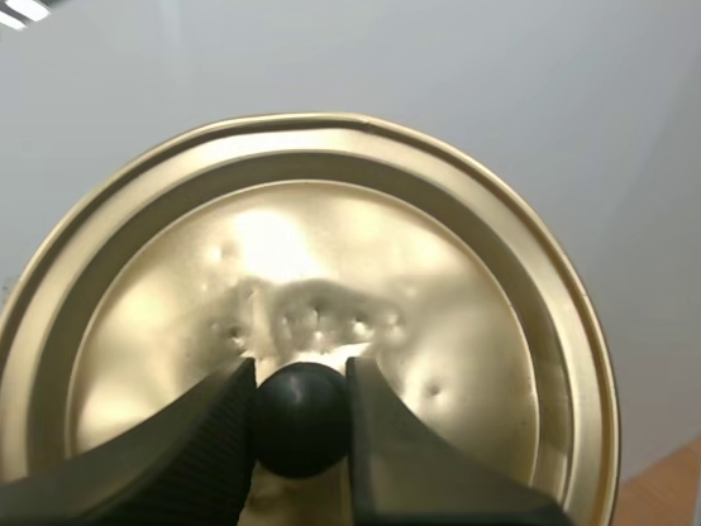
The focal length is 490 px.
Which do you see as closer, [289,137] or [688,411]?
[289,137]

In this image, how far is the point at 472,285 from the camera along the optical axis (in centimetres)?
15.2

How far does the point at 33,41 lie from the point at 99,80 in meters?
0.059

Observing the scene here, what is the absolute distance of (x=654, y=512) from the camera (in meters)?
0.602

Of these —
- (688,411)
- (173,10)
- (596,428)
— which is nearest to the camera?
(596,428)

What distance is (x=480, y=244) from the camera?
0.150 meters

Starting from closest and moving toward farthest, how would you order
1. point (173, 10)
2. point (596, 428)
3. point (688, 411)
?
point (596, 428)
point (173, 10)
point (688, 411)

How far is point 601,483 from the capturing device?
0.132 metres

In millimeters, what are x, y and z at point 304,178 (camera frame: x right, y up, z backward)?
(-15, 27, -156)

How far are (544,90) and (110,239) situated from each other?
0.470m

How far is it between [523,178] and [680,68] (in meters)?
0.205

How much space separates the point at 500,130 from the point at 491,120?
0.046ft

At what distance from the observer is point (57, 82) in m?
0.435

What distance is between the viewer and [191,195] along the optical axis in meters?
0.152

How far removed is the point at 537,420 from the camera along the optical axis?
0.144 meters

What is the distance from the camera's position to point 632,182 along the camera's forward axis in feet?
1.745

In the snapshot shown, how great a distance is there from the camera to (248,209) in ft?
0.509

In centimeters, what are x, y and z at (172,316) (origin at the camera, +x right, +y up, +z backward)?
(-5.4, -1.6, -14.9)

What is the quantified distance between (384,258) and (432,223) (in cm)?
1.9

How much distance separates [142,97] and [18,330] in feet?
1.210

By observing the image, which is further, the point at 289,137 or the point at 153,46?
the point at 153,46

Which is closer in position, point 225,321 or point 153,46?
point 225,321

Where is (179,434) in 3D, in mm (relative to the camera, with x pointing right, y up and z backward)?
(-28, -28, -80)
